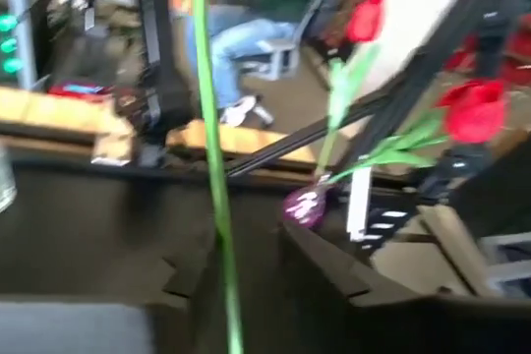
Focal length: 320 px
<question>Tell me the gap between the fingertips and the purple vase. Use centimetres. Tell me briefly.</question>
<answer>Roughly 40.8cm.</answer>
<question>Check whether the flower seen at column 474, row 102 lies right of the TCP. Write 1 for yes and 0 for no.</question>
<answer>1</answer>
<question>Work out how far the flower seen at column 474, row 102 is from the camera's viewpoint. Use centimetres. Tell me briefly.</question>
<answer>23.6cm or so.</answer>
